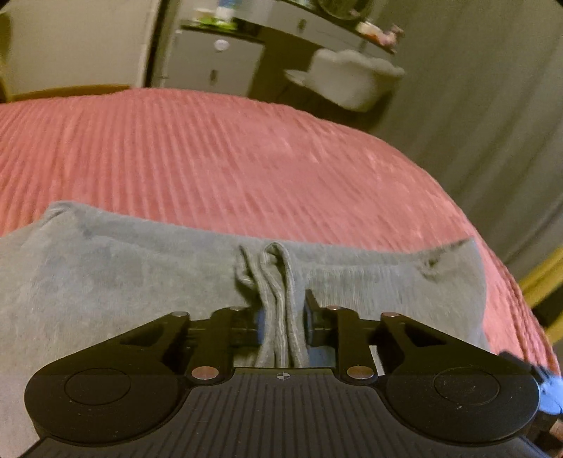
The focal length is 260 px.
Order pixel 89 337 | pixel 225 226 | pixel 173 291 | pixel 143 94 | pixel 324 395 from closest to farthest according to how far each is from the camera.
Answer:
pixel 324 395
pixel 89 337
pixel 173 291
pixel 225 226
pixel 143 94

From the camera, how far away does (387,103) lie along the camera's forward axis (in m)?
1.360

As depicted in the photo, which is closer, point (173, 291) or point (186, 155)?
point (173, 291)

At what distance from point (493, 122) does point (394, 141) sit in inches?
23.89

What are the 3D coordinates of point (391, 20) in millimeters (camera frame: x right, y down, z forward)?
(690, -1392, 1202)

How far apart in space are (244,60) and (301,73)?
1.004 ft

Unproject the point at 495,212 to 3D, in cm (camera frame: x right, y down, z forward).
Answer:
(91.7, -9.8, 88.9)

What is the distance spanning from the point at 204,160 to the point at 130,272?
159mm

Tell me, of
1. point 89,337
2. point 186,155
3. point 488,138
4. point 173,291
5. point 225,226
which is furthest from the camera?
point 488,138

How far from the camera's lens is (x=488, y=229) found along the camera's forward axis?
92.6 cm

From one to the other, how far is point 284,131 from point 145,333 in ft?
1.105

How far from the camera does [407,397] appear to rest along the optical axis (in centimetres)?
4.9

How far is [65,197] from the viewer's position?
157 mm

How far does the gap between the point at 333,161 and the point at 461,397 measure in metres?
0.343

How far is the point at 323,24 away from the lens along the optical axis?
3.295 feet

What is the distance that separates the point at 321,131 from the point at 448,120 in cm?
106.7

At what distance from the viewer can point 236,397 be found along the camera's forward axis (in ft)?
0.172

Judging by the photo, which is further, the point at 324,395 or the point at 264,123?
the point at 264,123

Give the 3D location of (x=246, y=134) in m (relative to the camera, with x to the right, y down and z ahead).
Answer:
(-0.049, -0.126, 0.314)

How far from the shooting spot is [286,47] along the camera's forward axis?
1.089 m

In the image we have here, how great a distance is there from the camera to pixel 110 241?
0.420 ft

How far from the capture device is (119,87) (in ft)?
3.768
